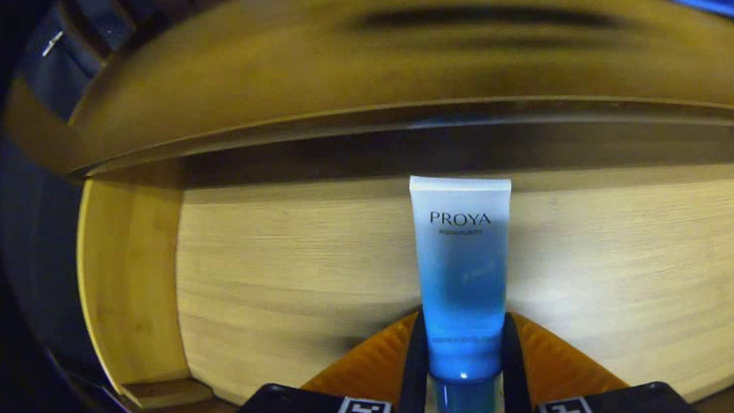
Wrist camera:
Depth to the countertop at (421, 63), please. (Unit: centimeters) 8.0
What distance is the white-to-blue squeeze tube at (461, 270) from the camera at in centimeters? 11.2
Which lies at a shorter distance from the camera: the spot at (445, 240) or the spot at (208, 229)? spot at (445, 240)
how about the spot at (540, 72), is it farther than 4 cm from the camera yes
